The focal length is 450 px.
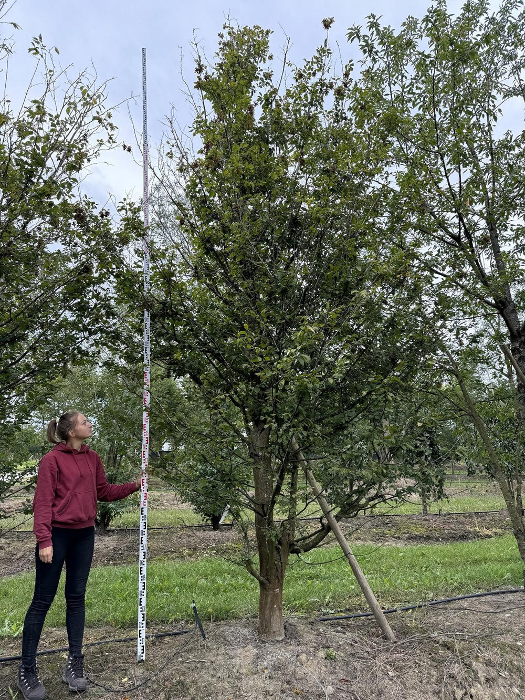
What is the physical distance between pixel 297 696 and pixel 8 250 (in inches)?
128

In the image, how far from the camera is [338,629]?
3615mm

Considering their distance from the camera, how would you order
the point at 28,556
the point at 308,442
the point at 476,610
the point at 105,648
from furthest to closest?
the point at 28,556 > the point at 476,610 > the point at 105,648 > the point at 308,442

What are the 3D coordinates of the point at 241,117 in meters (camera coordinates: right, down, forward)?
(-0.15, -1.64, 3.17)

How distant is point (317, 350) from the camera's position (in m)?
2.85

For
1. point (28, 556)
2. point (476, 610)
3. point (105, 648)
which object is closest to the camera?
point (105, 648)

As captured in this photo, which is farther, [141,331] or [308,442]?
[141,331]

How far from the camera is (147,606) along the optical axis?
4.34 metres

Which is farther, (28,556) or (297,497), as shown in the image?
(28,556)

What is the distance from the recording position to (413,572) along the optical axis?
5879mm

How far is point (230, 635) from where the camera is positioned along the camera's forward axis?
11.1 ft

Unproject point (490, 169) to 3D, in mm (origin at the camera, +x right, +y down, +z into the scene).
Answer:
(2410, -1912, 4762)

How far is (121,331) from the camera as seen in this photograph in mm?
3576

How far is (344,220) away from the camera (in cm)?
314

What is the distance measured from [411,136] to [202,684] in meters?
5.33

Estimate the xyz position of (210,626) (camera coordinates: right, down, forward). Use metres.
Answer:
(-0.44, 2.31, 3.77)

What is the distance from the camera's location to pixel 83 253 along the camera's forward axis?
3303 millimetres

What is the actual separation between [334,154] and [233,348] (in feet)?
4.94

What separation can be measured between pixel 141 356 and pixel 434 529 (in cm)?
870

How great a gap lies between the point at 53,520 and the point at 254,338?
166 cm

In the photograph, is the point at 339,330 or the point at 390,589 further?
the point at 390,589

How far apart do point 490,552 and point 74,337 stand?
23.6ft

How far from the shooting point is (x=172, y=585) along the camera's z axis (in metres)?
5.27
